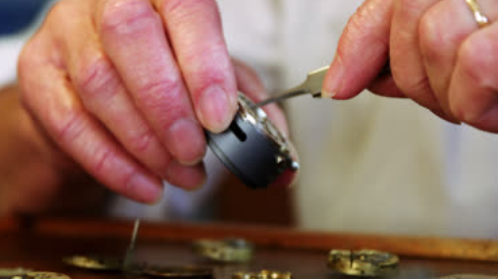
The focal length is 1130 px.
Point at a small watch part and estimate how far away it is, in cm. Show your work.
Pixel: (254, 147)
Opposite edges: (231, 123), (289, 182)
Apparent size = √((289 − 231)² + (182 − 123)²) = 83 px
Actual size ≈ 3.1 cm
Distance = focal length × actual size / apparent size = 1130 × 3.1 / 83 = 42.2 cm
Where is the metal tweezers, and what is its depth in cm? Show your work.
Pixel: (312, 85)
Opposite edges: (255, 104), (389, 64)
Apparent size = √((389 − 255)² + (104 − 64)²) = 140 px
Actual size ≈ 5.3 cm
Distance = focal length × actual size / apparent size = 1130 × 5.3 / 140 = 42.8 cm
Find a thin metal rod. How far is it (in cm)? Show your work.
Pixel: (131, 247)
Opposite edges: (126, 270), (138, 219)
Apparent size = √((138 − 126)² + (270 − 219)²) = 52 px
Actual size ≈ 2.1 cm
Distance = focal length × actual size / apparent size = 1130 × 2.1 / 52 = 45.6 cm
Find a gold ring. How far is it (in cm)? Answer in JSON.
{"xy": [475, 7], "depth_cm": 36.8}
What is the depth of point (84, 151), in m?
0.491
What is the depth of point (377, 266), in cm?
39.6
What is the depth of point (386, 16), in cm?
39.9
